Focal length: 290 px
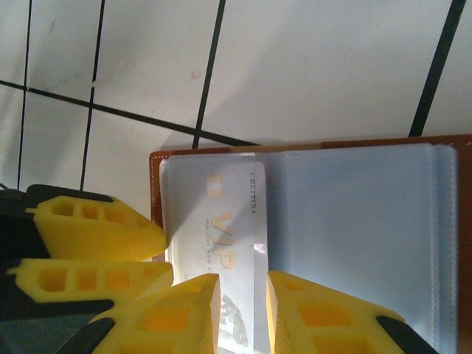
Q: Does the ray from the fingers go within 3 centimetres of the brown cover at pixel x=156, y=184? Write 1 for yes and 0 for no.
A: 0
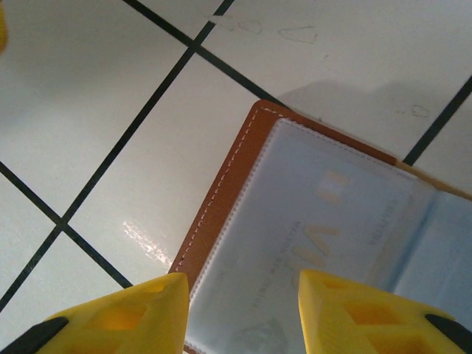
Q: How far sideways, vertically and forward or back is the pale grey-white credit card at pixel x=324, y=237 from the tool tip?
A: right: 3.1 centimetres; up: 0.6 centimetres; forward: 1.9 centimetres
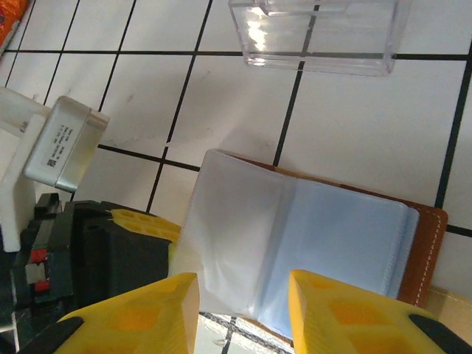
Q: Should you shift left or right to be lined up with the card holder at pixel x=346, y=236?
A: right
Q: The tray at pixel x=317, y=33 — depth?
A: roughly 20.9 centimetres
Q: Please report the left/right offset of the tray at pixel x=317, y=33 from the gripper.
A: right: 5.6 centimetres
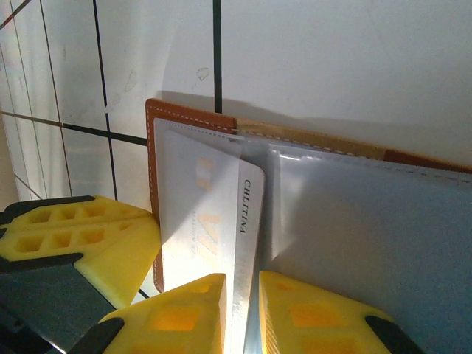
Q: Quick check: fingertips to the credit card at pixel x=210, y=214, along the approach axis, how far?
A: roughly 2.3 centimetres
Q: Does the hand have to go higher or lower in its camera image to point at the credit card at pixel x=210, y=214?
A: up
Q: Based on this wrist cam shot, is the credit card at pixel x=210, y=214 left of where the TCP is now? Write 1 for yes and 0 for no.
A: 1
